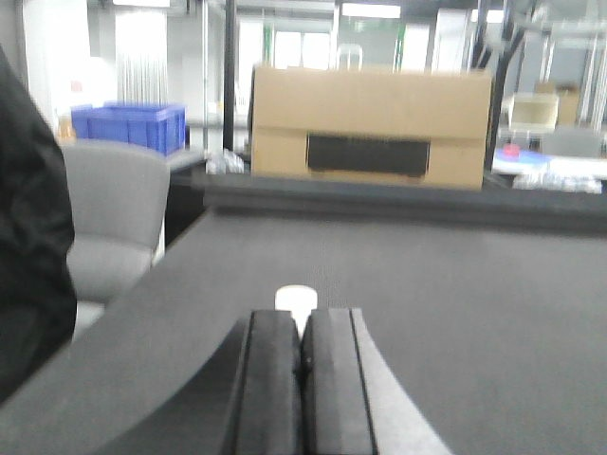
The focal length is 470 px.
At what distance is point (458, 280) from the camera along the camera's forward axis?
64.9cm

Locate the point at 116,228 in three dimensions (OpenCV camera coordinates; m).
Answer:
(-0.432, 0.056, 1.139)

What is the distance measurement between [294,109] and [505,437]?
0.675 m

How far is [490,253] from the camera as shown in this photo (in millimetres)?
767

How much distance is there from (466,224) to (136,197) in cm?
74.3

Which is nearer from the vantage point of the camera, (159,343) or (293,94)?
(159,343)

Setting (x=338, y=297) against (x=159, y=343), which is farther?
(x=338, y=297)

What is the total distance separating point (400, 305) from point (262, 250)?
0.246m

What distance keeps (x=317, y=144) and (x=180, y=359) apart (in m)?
0.571

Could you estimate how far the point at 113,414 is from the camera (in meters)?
0.355

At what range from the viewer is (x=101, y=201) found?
45.07 inches

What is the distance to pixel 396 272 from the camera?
666 millimetres

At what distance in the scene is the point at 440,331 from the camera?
1.662 ft

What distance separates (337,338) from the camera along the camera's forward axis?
0.310ft

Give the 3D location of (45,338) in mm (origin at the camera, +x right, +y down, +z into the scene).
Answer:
(-356, 190, 672)

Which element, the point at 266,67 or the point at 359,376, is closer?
the point at 359,376

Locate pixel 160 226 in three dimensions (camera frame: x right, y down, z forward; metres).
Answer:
(-0.319, 0.048, 1.122)

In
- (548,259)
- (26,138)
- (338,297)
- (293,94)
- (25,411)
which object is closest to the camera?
(25,411)

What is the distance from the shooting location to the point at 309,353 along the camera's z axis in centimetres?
9.0

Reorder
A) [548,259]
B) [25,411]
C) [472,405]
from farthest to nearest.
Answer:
[548,259], [472,405], [25,411]

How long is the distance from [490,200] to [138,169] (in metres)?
0.780

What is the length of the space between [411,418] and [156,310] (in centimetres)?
49.0

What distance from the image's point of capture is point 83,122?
1451mm
